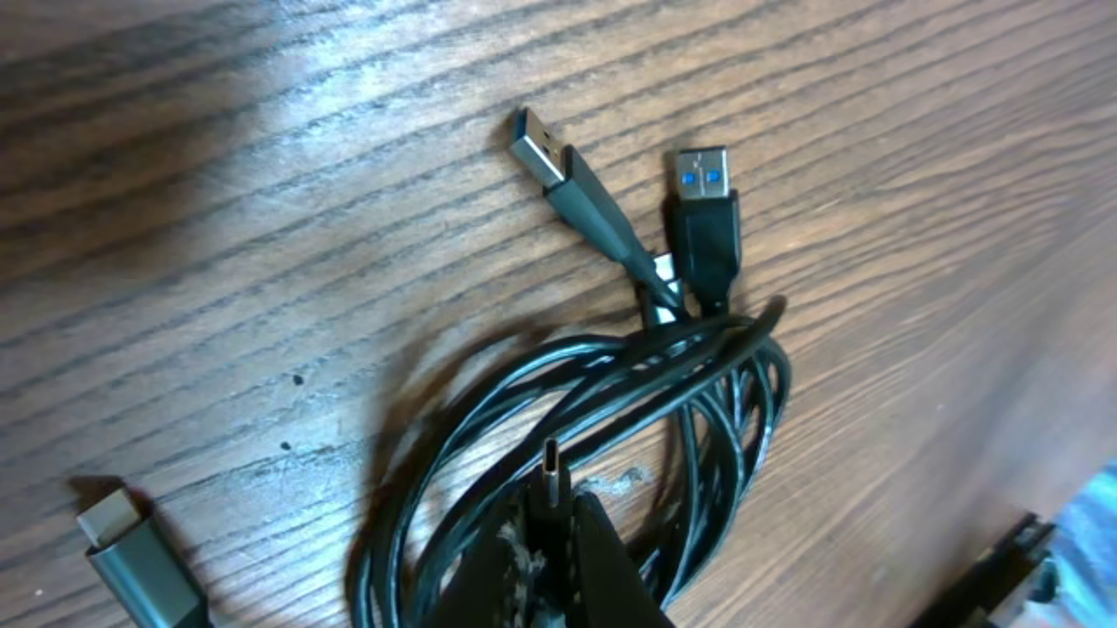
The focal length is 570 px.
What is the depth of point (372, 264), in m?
0.115
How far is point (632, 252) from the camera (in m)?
0.140
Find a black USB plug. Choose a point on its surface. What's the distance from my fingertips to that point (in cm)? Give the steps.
Where the fingertips would meet: at (554, 515), depth ≈ 9.5 cm
Black USB plug: at (704, 229), depth ≈ 14.7 cm
Ahead = object depth − fingertip depth = 14.7 − 9.5 = 5.2 cm
Right of the fingertips ≈ 3.8 cm
Down from the fingertips ≈ -5.6 cm
Straight-line distance = √(ahead² + right² + down²) = √(5.2² + 3.8² + (-5.6)²) = 8.5 cm
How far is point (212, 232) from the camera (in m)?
0.098
